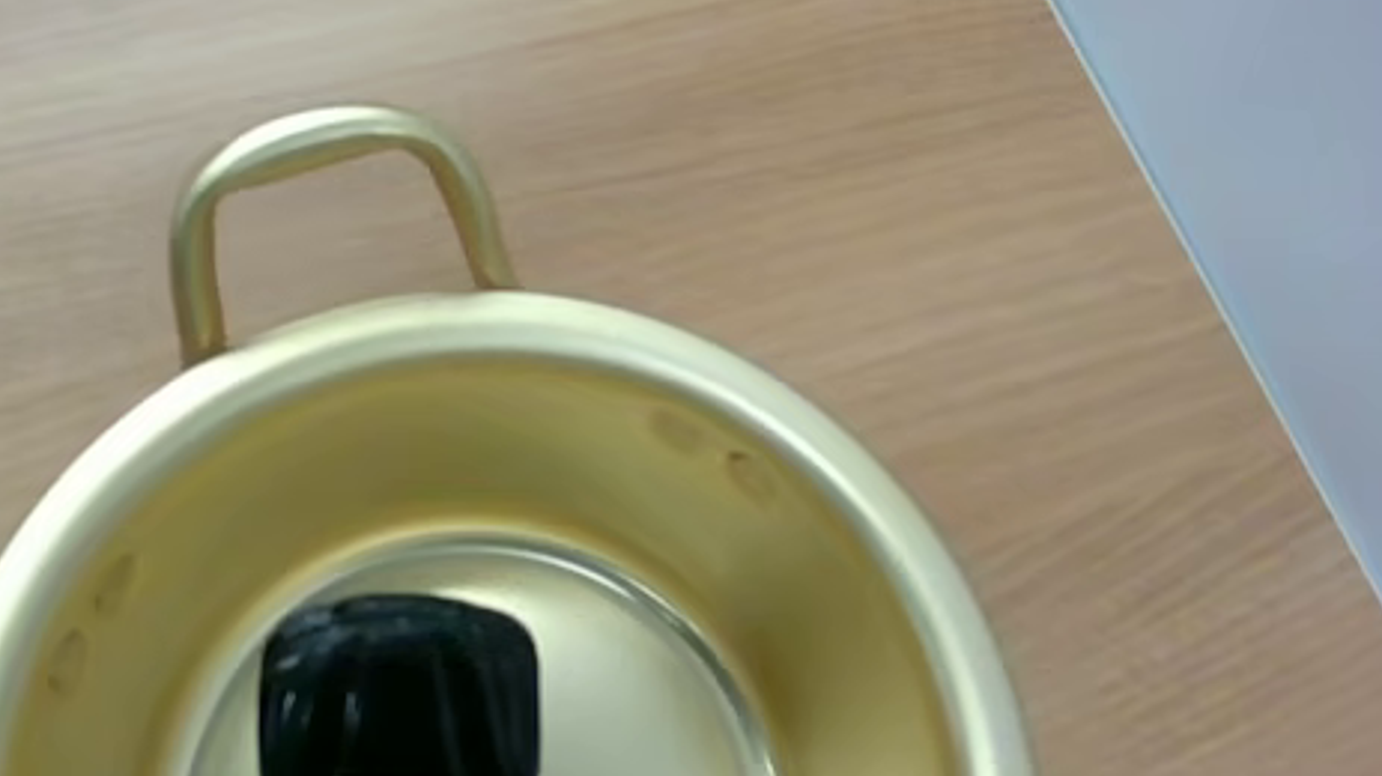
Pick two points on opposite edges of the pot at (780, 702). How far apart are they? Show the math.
Real size: about 15.5 cm
Opposite edges: (20, 528), (992, 644)
Size in pixels = sqrt((992 - 20)^2 + (644 - 528)^2) = 979 px
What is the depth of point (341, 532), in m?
0.24
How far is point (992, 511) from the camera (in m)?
0.27
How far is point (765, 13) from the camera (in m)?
0.31
